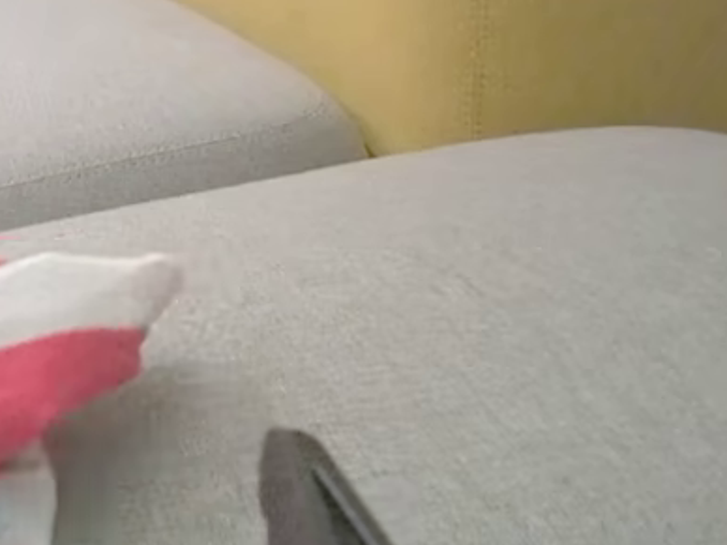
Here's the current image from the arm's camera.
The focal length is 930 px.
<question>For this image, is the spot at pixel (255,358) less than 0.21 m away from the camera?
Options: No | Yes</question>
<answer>No</answer>
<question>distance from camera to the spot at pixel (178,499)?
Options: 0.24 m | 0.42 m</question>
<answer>0.24 m</answer>
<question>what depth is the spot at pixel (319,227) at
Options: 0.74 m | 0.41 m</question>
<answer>0.41 m</answer>
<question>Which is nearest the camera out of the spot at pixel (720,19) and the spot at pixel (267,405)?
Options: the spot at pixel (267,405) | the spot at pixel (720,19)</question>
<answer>the spot at pixel (267,405)</answer>
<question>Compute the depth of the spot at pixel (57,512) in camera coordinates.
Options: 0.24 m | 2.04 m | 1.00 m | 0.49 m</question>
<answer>0.24 m</answer>
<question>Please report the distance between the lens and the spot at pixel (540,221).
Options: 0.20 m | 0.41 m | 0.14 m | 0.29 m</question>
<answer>0.41 m</answer>
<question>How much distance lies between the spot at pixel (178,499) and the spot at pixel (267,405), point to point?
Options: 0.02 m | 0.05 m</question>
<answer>0.05 m</answer>
